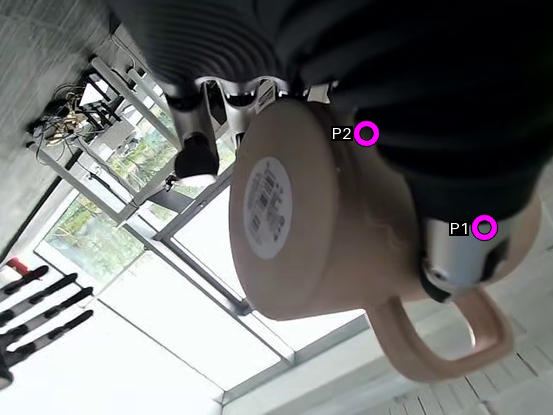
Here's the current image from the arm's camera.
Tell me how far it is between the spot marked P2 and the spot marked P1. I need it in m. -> 0.038
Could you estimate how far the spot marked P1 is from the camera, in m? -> 0.067
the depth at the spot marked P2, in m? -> 0.065
